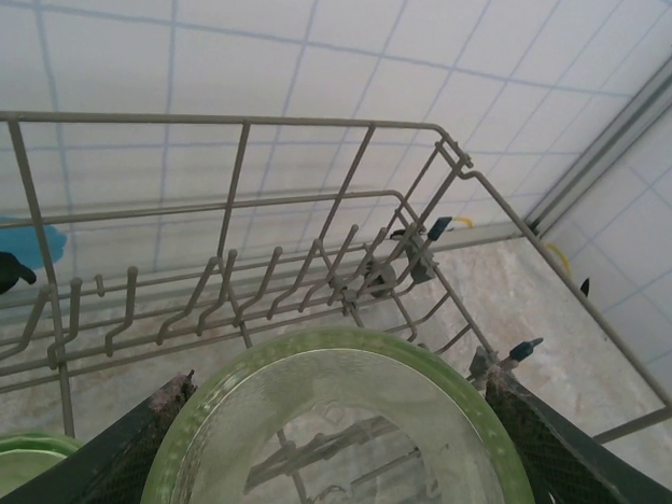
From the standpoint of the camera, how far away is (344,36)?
0.275 meters

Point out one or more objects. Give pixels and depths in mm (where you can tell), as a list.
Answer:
- pale green cup (346,344): 98 mm
- marbled desk (549,306): 486 mm
- dish rack (245,167)

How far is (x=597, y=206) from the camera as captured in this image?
1.851 feet

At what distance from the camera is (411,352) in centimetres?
9.7

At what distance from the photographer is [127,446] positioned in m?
0.064

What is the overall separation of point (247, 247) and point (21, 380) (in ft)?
0.638

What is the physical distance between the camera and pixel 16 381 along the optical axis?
26.1cm

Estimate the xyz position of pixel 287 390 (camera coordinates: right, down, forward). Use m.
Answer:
(-0.011, 0.032, 0.098)

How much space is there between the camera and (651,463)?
385mm

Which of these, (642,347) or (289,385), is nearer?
(289,385)

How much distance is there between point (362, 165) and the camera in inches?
15.03

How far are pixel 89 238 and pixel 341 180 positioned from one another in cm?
21.0

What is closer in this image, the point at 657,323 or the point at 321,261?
the point at 321,261

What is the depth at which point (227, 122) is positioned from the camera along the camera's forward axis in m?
0.244

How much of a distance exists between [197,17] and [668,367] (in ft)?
2.053

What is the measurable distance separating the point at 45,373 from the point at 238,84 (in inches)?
8.84

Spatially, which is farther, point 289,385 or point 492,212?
point 492,212

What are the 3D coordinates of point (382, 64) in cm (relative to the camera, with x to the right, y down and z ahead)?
(3.4, -13.6, 30.5)
